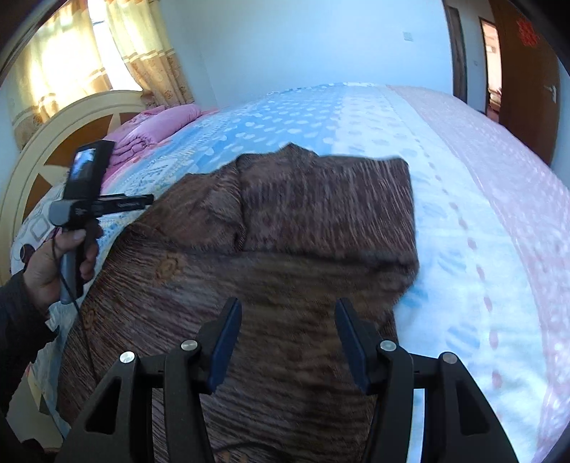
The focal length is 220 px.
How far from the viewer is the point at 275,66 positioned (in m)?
1.74

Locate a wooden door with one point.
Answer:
[522,80]

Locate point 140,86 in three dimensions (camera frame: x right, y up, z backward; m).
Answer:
(-1.029, 1.061, -1.060)

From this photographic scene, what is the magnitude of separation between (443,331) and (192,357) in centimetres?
16.0

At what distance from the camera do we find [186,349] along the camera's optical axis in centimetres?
6.7

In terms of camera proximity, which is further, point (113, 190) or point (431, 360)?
point (113, 190)

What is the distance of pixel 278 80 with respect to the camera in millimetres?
1828

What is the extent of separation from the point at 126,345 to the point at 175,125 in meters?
1.22

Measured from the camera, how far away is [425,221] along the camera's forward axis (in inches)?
7.77

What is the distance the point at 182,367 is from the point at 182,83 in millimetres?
2143

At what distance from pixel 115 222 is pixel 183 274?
1.032 feet

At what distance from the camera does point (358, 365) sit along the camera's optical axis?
0.07 metres

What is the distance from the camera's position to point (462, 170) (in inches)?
9.74

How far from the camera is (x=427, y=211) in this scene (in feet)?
0.68

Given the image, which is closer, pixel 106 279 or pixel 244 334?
pixel 244 334

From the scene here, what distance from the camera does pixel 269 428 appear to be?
0.315ft

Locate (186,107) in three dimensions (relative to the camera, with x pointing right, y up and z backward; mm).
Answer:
(-627, 804, -1148)

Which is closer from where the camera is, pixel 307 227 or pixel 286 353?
pixel 286 353
